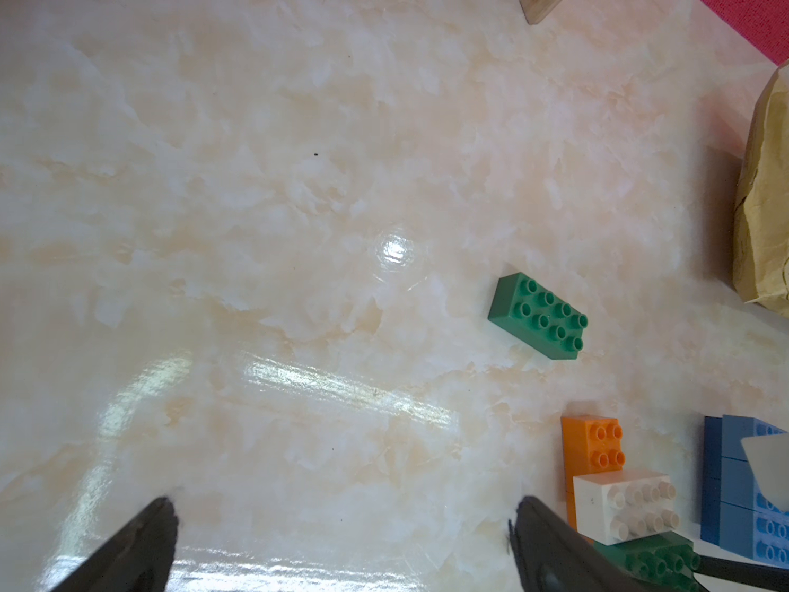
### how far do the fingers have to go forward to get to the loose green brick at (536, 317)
14.5 cm from the fingertips.

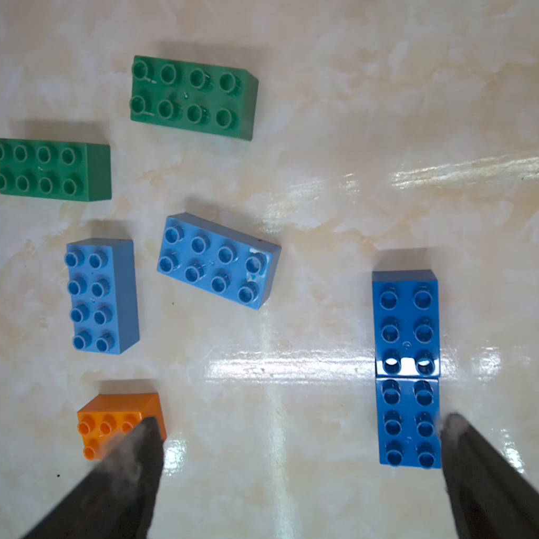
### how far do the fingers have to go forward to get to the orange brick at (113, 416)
9.0 cm from the fingertips.

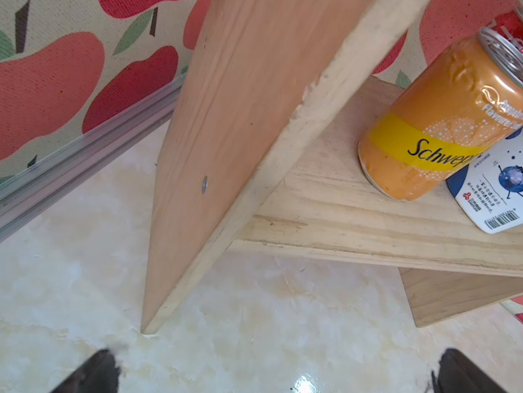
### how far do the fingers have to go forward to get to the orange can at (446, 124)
14.0 cm from the fingertips.

